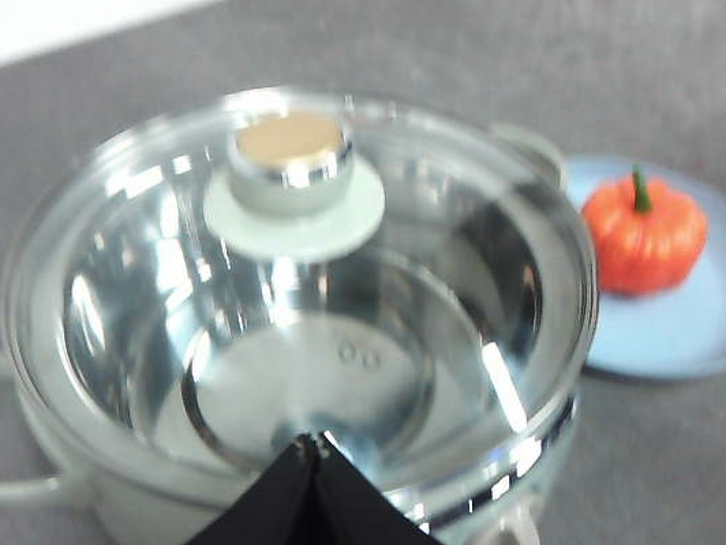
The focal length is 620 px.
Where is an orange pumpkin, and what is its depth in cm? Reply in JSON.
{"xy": [648, 228], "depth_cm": 37.9}
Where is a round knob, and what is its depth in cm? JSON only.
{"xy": [291, 163], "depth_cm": 21.5}
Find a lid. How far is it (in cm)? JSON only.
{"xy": [408, 328], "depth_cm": 34.7}
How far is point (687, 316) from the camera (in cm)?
40.0
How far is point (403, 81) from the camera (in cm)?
60.2
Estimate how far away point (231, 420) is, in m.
0.331
